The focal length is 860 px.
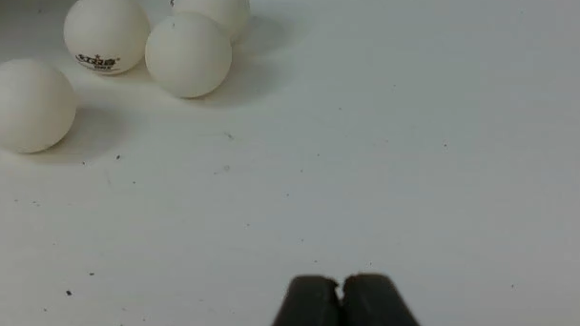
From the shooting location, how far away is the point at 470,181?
14.43 inches

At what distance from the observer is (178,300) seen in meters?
0.318

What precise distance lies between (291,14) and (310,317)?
1.242 ft

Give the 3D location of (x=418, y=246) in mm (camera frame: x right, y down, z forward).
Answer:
(50, 33, 338)

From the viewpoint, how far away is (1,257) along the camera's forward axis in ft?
1.092

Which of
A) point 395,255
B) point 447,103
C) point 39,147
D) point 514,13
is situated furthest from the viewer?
point 514,13

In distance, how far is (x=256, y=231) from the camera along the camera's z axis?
0.344 meters

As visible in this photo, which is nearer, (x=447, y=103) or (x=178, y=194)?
(x=178, y=194)

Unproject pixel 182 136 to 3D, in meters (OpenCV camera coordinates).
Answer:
(-0.048, -0.012, 0.387)

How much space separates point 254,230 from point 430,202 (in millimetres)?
74

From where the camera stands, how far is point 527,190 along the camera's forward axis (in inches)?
14.27

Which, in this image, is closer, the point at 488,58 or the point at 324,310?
the point at 324,310

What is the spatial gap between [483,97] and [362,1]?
4.10 inches

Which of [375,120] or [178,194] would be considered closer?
[178,194]

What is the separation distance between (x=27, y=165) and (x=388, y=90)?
0.169m

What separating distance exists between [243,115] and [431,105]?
0.089 metres

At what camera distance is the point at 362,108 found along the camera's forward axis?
404 mm

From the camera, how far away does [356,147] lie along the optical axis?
1.254 ft

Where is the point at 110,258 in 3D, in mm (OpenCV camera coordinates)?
(-68, 36, 332)

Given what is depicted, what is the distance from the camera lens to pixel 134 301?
1.040 ft

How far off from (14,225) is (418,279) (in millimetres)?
158

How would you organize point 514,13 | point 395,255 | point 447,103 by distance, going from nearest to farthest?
point 395,255, point 447,103, point 514,13

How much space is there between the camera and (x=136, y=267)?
0.330 meters
